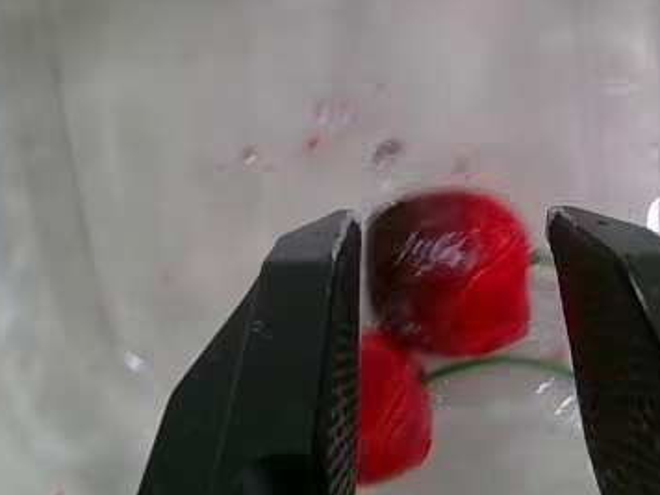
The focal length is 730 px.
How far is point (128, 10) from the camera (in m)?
0.13
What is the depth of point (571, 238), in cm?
9.1
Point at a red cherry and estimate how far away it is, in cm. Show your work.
Pixel: (447, 251)
Endpoints: (447, 190), (447, 355)
Size in the image = 355 − 190 = 165 px
Real size ≈ 2.6 cm
Distance = focal length × real size ÷ size in the image = 730 × 2.6 ÷ 165 = 11.5 cm
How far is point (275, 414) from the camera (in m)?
0.06
